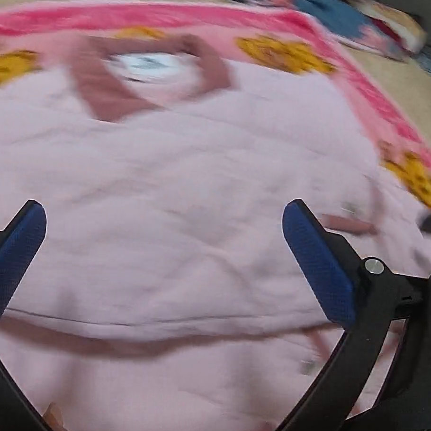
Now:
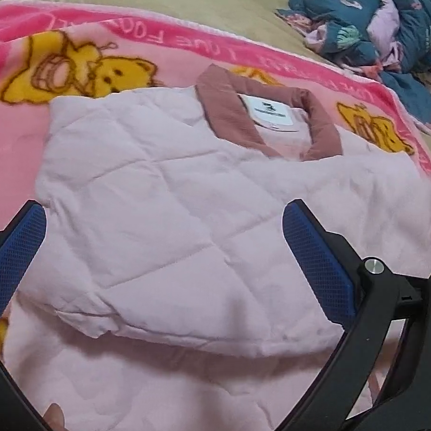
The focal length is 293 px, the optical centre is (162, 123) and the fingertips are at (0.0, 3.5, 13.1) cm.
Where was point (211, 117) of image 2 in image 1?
[80, 85]
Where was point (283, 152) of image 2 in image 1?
[162, 101]
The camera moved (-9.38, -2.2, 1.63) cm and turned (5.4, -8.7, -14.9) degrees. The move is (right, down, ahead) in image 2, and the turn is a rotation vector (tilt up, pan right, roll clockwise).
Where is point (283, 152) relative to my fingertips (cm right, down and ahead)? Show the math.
Match in image 1: (162, 101)
Lens distortion: too large to triangulate
Estimated depth ≈ 34.5 cm
Right of the camera ≈ 15.2 cm
Down from the camera ≈ 3.6 cm
Offset = (right, down, depth) - fingertips = (15.2, 3.6, 34.5) - (0.0, 3.5, 13.1) = (15.2, 0.1, 21.4) cm
Between the fingers? no
